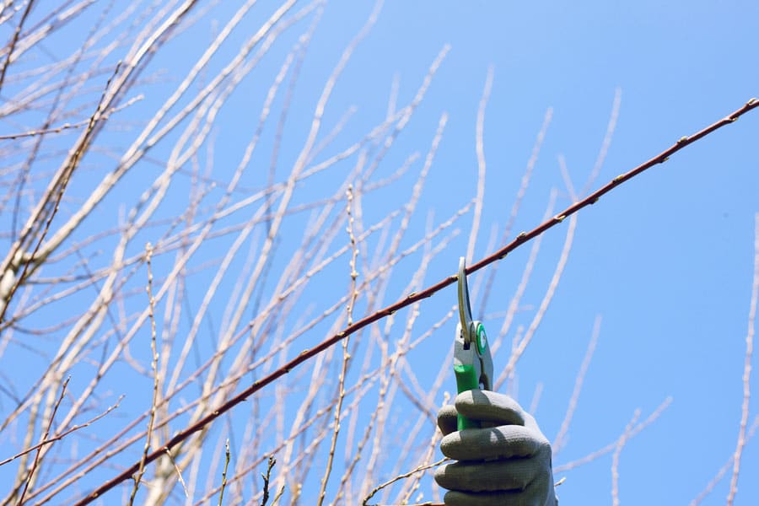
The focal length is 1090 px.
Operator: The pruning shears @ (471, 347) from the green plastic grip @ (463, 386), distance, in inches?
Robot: 1.1 in
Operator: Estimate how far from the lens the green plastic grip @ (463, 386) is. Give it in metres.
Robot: It's about 0.787 m away.
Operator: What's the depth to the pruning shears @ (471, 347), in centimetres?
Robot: Roughly 78.3 cm from the viewpoint.
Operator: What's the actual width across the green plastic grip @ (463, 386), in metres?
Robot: Best guess: 0.016 m.
